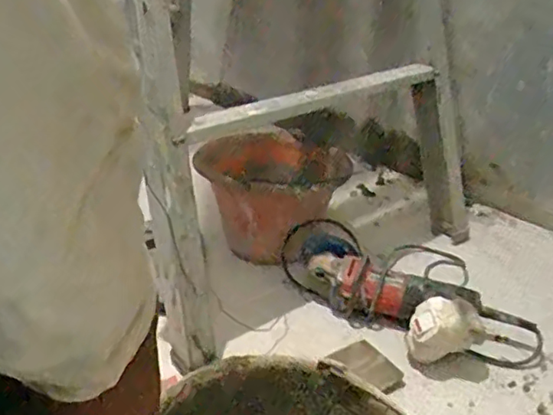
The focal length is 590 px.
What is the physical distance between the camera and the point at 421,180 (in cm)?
119.0

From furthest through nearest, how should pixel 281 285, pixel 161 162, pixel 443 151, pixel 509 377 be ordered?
pixel 443 151 → pixel 281 285 → pixel 509 377 → pixel 161 162

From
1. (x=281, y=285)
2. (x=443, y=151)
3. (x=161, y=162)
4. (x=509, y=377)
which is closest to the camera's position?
(x=161, y=162)

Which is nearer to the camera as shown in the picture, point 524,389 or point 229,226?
point 524,389

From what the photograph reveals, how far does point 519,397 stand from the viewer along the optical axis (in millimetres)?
720

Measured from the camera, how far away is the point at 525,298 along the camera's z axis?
1.014 metres

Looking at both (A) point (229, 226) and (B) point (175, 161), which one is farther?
(A) point (229, 226)

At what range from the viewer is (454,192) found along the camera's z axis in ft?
3.638

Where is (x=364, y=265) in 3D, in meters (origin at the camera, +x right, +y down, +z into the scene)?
(0.127, 0.084, 0.850)

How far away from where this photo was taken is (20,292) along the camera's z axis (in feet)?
0.547

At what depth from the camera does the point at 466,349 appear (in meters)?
0.754

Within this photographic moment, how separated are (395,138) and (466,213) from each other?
20.8 cm

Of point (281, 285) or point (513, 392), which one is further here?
point (281, 285)

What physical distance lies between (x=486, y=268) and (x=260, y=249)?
0.408 meters

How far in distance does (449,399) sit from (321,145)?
0.445 m

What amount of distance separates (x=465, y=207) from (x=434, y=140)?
149 mm

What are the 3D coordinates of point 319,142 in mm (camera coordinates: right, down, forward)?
(72, -110, 983)

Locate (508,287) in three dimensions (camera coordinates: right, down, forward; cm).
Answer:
(40.6, 14.0, 102.9)

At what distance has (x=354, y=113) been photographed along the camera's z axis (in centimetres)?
130.5

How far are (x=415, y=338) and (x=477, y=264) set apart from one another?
34.3 cm

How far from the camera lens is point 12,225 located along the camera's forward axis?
0.502ft

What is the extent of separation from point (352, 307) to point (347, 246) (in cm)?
10.7

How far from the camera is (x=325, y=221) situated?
0.912 m
